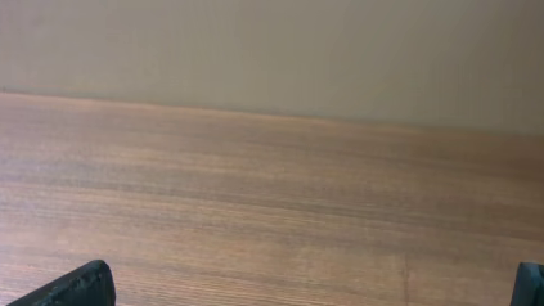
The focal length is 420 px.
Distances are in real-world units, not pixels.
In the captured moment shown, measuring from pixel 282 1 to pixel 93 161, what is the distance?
0.310m

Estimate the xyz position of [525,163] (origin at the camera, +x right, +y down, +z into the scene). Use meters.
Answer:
(0.325, 0.015, 0.502)

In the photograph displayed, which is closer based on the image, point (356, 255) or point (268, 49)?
point (356, 255)

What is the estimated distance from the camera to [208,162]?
511 mm

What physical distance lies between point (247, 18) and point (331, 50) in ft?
0.408

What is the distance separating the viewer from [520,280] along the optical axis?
90mm

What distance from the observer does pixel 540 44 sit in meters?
0.514

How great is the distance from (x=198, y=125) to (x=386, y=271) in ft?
1.147

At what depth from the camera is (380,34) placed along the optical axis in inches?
21.71

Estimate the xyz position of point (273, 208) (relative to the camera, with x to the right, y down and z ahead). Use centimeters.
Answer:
(0.3, 5.6, 42.9)

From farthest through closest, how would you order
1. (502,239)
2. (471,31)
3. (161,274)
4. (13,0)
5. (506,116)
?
(13,0) → (506,116) → (471,31) → (502,239) → (161,274)

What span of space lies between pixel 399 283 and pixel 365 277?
0.028m

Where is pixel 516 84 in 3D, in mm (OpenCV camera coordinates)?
(344, -96, 547)

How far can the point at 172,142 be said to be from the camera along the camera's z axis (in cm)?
55.4

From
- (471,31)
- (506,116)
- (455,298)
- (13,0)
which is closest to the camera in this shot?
(455,298)

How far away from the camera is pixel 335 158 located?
20.28 inches

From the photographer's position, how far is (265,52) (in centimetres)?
59.6

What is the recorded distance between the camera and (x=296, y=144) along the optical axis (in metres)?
0.550

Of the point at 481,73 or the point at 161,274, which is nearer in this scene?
the point at 161,274

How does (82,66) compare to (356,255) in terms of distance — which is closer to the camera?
(356,255)

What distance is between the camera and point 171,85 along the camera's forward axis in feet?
2.134

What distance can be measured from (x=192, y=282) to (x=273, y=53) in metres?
0.355

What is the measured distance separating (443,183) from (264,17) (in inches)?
12.71
